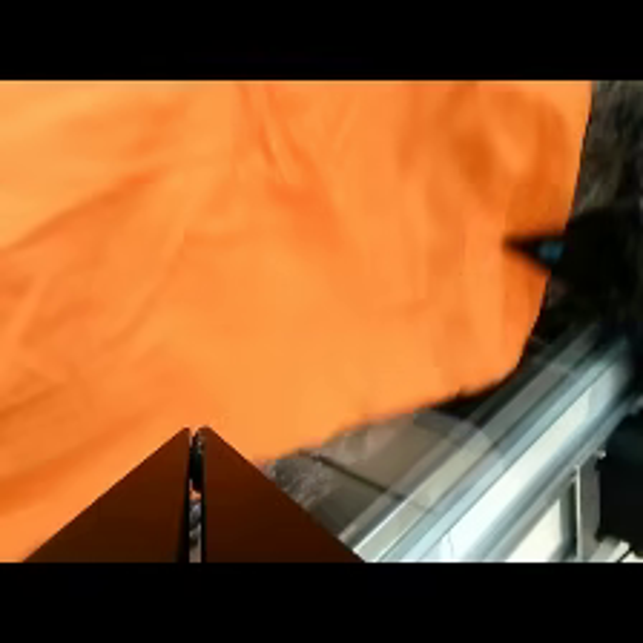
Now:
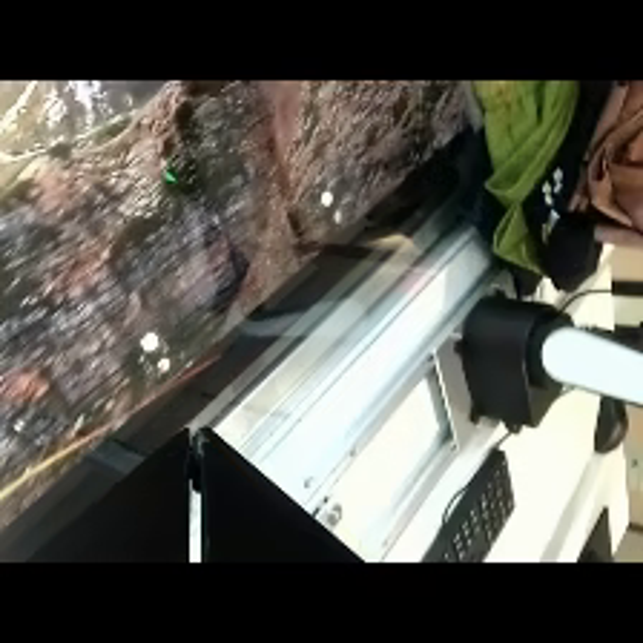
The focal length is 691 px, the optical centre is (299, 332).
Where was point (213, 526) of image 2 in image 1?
on the gripper
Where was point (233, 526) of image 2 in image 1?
on the gripper
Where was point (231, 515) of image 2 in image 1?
on the gripper
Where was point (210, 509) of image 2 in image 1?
on the gripper
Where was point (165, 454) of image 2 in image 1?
on the gripper
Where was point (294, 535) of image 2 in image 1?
on the gripper
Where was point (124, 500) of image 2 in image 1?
on the gripper
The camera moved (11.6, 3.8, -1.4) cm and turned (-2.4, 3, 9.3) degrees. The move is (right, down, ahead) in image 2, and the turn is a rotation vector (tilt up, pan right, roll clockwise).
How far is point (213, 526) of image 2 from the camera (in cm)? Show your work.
Match in image 1: it moves with the camera, so can't triangulate
Estimated depth ≈ 11.9 cm
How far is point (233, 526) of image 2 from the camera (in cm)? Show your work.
Match in image 1: it moves with the camera, so can't triangulate
Estimated depth ≈ 11.0 cm
